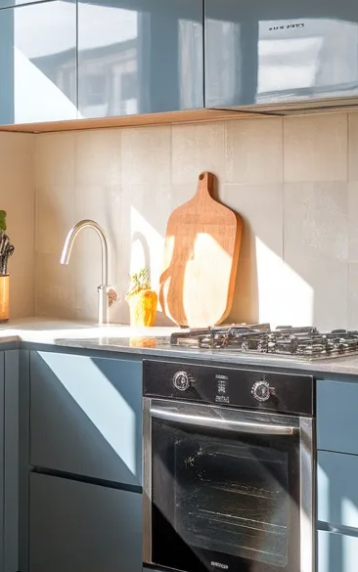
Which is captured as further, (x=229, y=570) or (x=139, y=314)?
(x=139, y=314)

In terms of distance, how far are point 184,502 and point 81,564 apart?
51 centimetres

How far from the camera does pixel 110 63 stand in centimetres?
365

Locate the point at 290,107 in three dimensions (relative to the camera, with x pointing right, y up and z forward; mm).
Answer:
(360, 575, 3409)

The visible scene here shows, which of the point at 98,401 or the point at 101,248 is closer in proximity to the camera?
the point at 98,401

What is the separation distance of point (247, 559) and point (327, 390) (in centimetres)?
58

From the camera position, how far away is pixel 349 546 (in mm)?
2846

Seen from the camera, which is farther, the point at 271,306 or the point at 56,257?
the point at 56,257

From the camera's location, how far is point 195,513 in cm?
319

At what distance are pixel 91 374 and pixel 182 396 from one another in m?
0.39

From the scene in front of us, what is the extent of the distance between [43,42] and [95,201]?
0.69 meters

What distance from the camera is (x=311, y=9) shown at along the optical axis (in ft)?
10.1

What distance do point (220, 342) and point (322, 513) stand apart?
609mm

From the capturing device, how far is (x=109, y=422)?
11.2 feet

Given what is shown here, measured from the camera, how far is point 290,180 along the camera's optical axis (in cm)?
365

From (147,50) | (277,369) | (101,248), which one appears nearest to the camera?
(277,369)

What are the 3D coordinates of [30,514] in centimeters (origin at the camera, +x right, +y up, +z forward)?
(-50, -78, 366)

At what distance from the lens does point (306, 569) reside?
2.94 metres

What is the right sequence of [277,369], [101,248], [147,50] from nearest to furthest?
[277,369]
[147,50]
[101,248]

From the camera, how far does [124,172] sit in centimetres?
414

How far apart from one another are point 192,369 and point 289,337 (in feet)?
1.05

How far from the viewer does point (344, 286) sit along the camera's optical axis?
353 cm

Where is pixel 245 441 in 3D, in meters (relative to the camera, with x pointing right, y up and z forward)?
(0.19, -0.44, 3.05)
